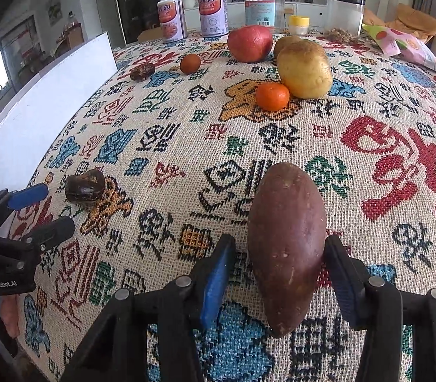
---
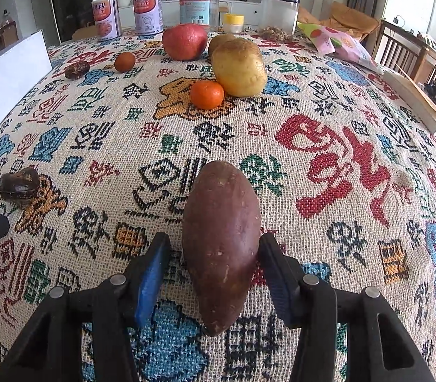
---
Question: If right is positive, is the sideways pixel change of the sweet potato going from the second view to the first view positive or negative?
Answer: Positive

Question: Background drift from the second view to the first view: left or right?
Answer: Right

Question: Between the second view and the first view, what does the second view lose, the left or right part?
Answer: Left

